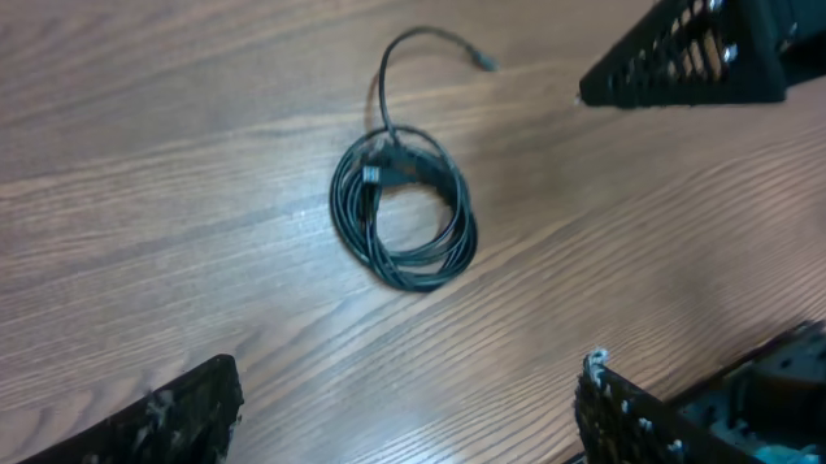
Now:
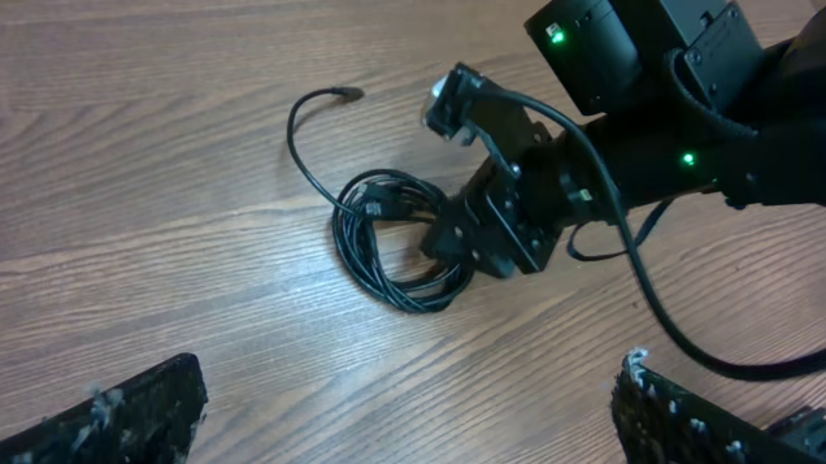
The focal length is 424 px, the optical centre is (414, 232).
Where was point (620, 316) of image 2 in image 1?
[629, 237]
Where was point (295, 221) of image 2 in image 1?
[294, 142]
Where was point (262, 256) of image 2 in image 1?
[263, 179]
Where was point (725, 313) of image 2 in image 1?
[731, 233]
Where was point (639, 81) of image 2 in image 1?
moved
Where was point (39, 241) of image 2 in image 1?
[19, 165]
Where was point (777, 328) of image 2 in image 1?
[781, 247]
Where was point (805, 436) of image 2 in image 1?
[807, 346]
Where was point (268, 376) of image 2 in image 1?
[276, 300]
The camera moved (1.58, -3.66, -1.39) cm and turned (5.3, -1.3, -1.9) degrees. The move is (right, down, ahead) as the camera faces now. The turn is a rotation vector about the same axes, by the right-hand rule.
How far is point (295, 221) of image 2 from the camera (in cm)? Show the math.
Same point in image 1: (294, 142)
Lens distortion: small
Corrected for the turn = (294, 142) rotated by (-5.3, 1.3, 1.9) degrees = (308, 179)
Parallax in y = 179 − 221 = -42 px
Pixels from centre = 179 − 232 = -53 px
Depth = (focal length × move down − pixels from centre × move ahead) ÷ parallax = (424 × (-3.66) − (-53) × (-1.39)) ÷ (-42) = (-1551.84 − 73.67) ÷ (-42) = -1625.51 ÷ (-42) = 38.7 cm
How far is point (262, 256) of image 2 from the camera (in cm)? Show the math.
Same point in image 1: (263, 179)
Lens distortion: small
Corrected for the turn = (263, 179) rotated by (-5.3, 1.3, 1.9) degrees = (276, 214)
Parallax in y = 214 − 256 = -42 px
Pixels from centre = 214 − 232 = -18 px
Depth = (focal length × move down − pixels from centre × move ahead) ÷ parallax = (424 × (-3.66) − (-18) × (-1.39)) ÷ (-42) = (-1551.84 − 25.02) ÷ (-42) = -1576.86 ÷ (-42) = 37.5 cm
